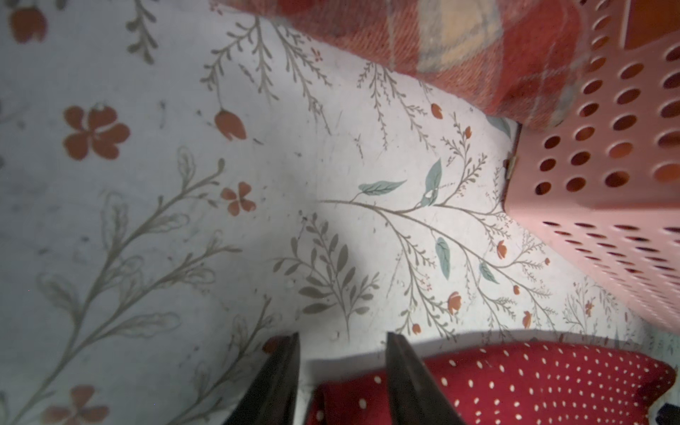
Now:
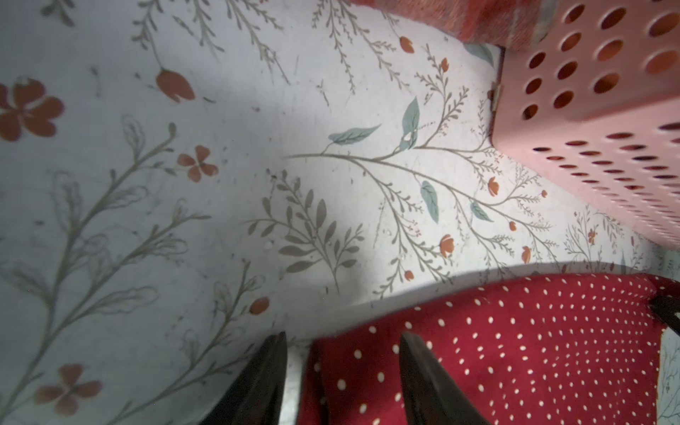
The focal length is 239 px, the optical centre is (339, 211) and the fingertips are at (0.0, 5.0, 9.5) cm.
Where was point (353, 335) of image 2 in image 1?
[358, 383]
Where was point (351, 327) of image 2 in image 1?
[357, 375]
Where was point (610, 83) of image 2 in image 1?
[620, 180]
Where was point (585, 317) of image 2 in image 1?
[580, 391]
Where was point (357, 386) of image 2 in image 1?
out of view
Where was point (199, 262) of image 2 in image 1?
[224, 294]
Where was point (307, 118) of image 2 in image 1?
[342, 167]
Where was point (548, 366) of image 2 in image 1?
out of view
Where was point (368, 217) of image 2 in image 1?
[385, 266]
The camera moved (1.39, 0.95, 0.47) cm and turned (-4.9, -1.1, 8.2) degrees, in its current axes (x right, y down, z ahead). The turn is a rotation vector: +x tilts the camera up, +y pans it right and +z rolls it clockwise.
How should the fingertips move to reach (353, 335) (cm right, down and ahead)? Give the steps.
In image 1: (358, 383)
Lens distortion: small
Without the rotation = (358, 383) rotated by (4.9, 1.1, -8.2) degrees = (383, 350)
Parallax in x = 383 - 353 = 30 px
Pixels from centre = 383 - 339 = 44 px
Depth = (focal length * move right - pixels from centre * move ahead) / parallax = (239 * 1.39 - 44 * 0.47) / 30 = (332.21 - 20.68) / 30 = 311.53 / 30 = 10.4 cm
Right of the camera ≈ 0.6 cm
Down from the camera ≈ 5.1 cm
Offset = (right, down, depth) - fingertips = (0.6, 5.1, 10.4) - (0.0, 5.0, 9.5) = (0.6, 0.1, 0.9) cm
If I closed now, would that point be between the fingertips? maybe
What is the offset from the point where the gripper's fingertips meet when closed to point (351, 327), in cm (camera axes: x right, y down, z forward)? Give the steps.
In image 1: (357, 375)
Lens distortion: small
Without the rotation = (357, 375) rotated by (4.9, 1.1, -8.2) degrees = (381, 343)
Parallax in x = 381 - 351 = 30 px
Pixels from centre = 381 - 339 = 42 px
Depth = (focal length * move right - pixels from centre * move ahead) / parallax = (239 * 1.39 - 42 * 0.47) / 30 = (332.21 - 19.74) / 30 = 312.47 / 30 = 10.4 cm
Right of the camera ≈ 0.5 cm
Down from the camera ≈ 4.7 cm
Offset = (right, down, depth) - fingertips = (0.5, 4.7, 10.4) - (0.0, 5.0, 9.5) = (0.5, -0.3, 0.9) cm
If I closed now, would that point be between the fingertips? maybe
